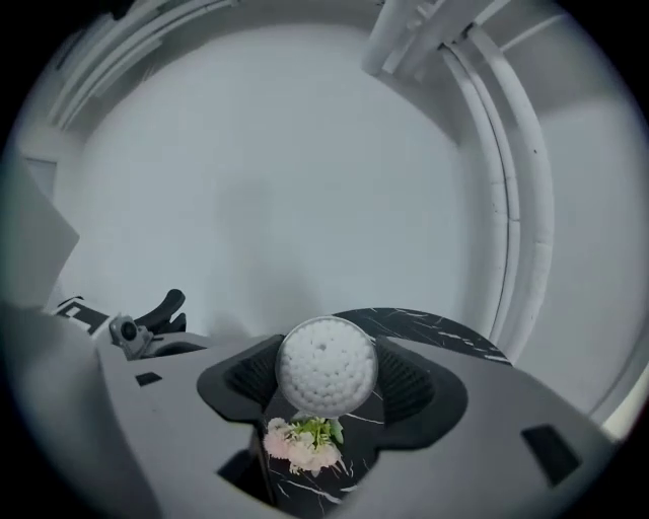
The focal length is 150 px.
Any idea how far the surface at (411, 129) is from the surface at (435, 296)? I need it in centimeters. 98.1 centimeters.
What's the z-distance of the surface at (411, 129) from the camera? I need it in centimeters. 61.5 centimeters.
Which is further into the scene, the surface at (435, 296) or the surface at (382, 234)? The surface at (435, 296).
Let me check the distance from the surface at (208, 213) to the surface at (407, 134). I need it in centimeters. 106.3 centimeters.
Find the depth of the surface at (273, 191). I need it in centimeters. 60.6 centimeters.
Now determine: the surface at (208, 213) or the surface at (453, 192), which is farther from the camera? The surface at (453, 192).
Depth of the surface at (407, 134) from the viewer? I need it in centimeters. 62.0 centimeters.
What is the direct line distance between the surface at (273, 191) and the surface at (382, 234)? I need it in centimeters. 53.7 centimeters.
